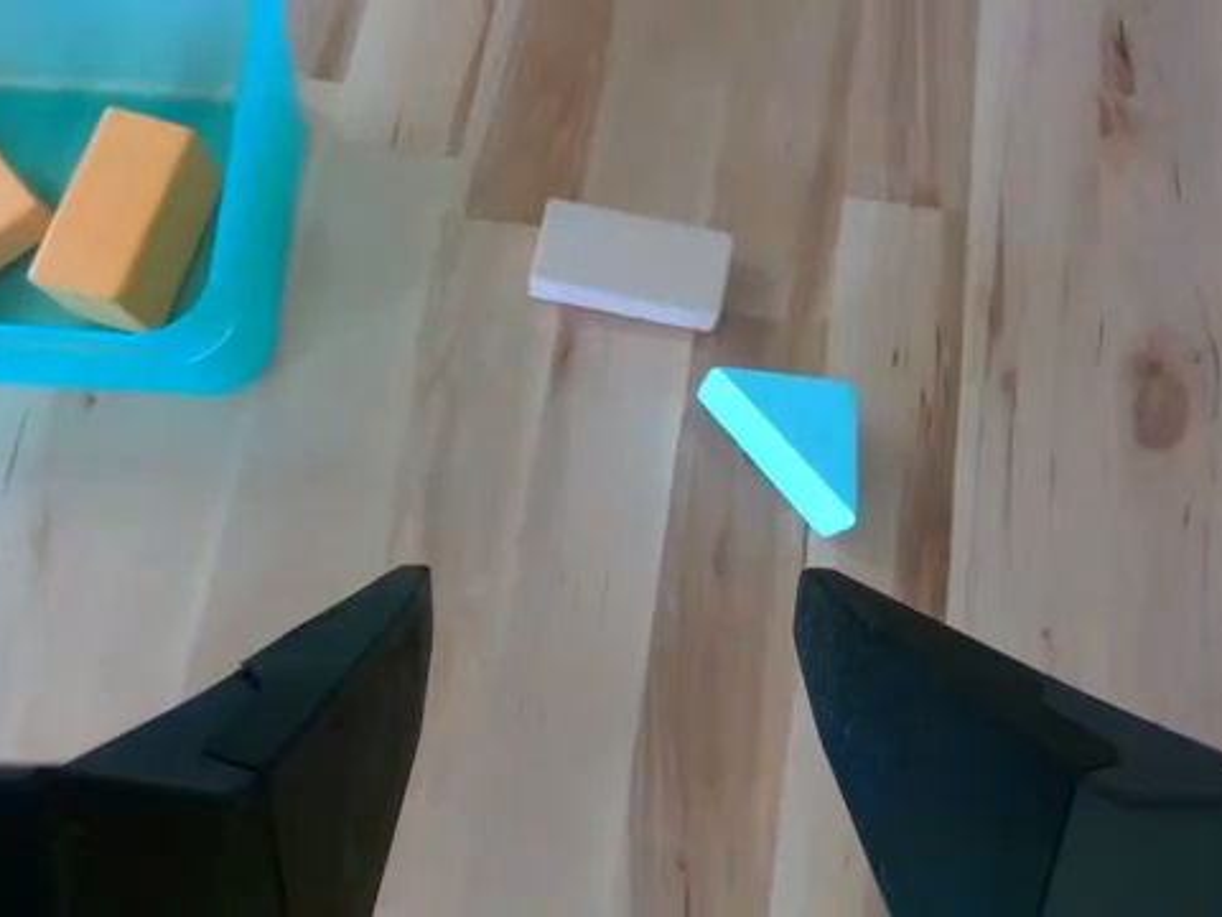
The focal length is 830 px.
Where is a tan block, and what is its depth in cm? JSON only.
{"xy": [143, 192], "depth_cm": 24.6}
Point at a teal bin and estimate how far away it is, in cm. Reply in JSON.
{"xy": [42, 62], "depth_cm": 28.1}
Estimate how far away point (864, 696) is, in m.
0.089
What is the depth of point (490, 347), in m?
0.268
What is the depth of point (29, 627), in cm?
24.7
